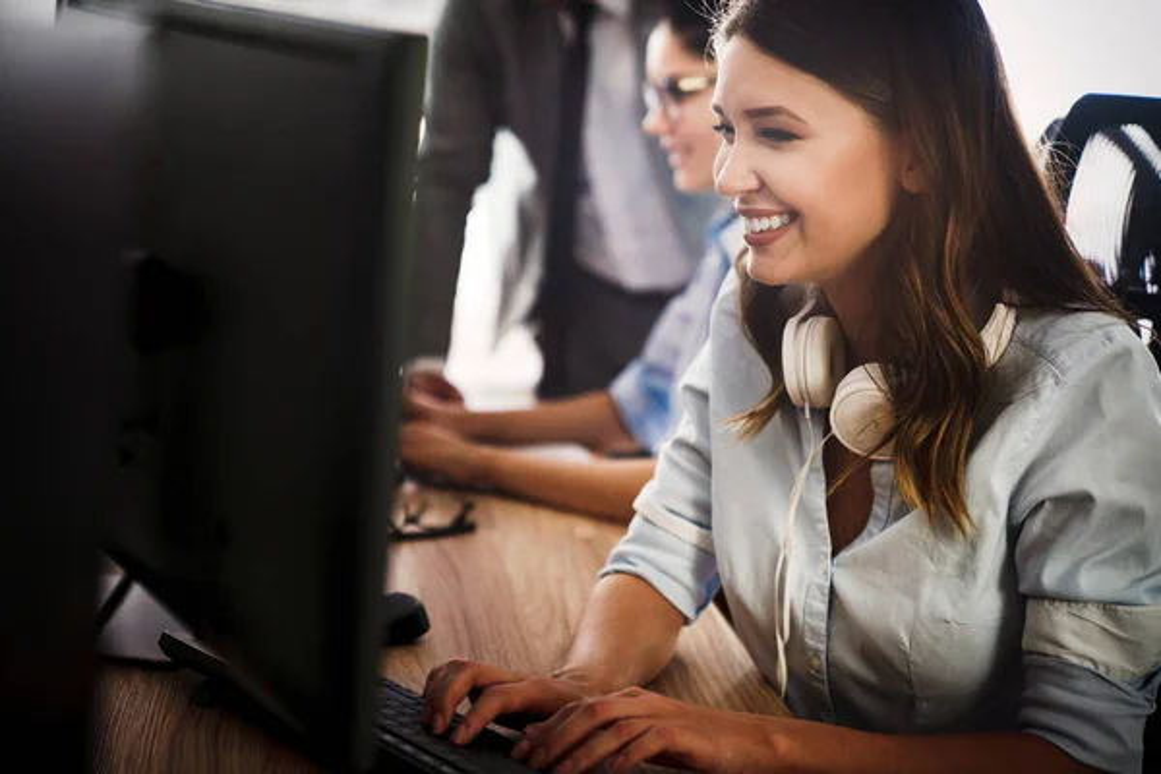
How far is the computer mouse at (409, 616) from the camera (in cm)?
114.5
